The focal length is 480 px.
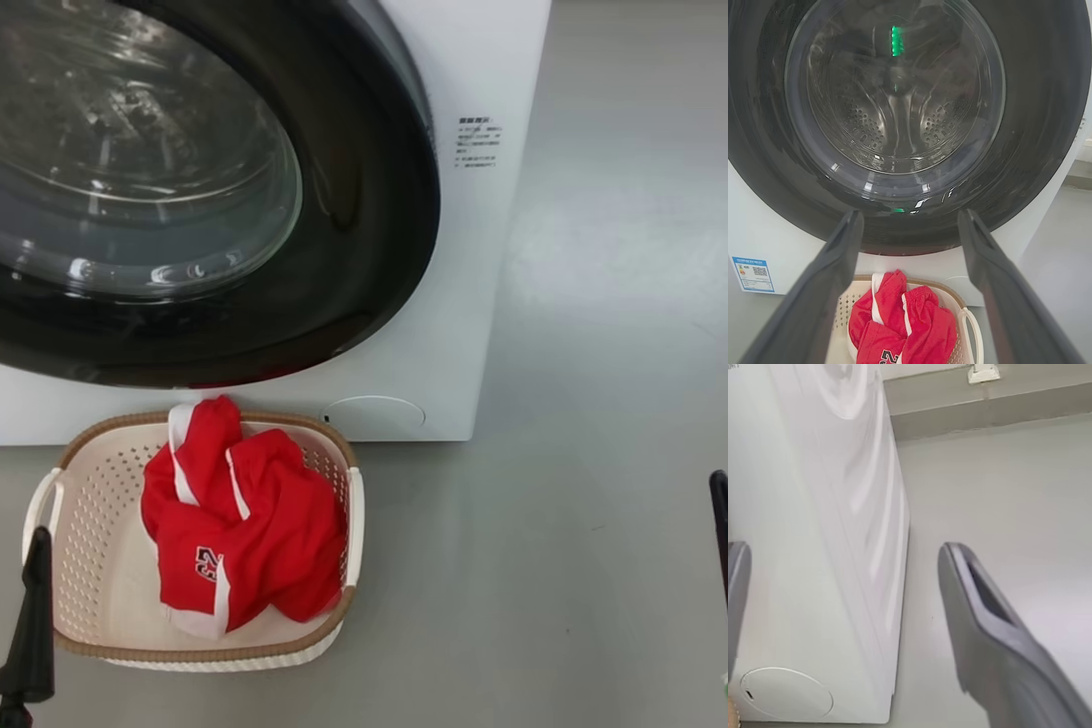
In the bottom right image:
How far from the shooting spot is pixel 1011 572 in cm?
79.0

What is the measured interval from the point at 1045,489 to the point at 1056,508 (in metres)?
0.06

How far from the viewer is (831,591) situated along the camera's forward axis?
44.8 cm

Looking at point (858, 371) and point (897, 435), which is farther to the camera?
point (897, 435)

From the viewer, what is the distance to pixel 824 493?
0.41 m

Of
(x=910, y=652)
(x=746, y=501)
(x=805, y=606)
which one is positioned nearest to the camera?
(x=746, y=501)

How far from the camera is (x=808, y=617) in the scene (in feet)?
1.55

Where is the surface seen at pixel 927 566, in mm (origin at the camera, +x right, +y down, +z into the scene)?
(26, 33, 830)

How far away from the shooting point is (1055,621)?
0.70 metres

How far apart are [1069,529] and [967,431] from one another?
0.43 meters

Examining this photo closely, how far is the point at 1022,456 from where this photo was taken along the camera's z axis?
1047mm

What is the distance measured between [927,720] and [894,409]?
779 mm

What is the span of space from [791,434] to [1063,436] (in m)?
0.86

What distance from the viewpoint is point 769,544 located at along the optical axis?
414mm

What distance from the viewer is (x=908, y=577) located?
81.8 centimetres

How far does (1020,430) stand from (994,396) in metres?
0.10

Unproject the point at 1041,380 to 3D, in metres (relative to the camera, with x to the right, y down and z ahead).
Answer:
(0.317, -0.401, 1.167)

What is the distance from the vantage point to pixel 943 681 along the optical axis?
65.2cm

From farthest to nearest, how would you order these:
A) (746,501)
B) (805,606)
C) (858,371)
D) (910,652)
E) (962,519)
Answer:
1. (962,519)
2. (910,652)
3. (858,371)
4. (805,606)
5. (746,501)

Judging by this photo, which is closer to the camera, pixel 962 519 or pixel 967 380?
pixel 962 519

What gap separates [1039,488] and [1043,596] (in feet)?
0.93

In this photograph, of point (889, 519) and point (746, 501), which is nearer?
point (746, 501)

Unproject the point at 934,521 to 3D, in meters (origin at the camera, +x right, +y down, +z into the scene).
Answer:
(0.044, -0.049, 0.928)
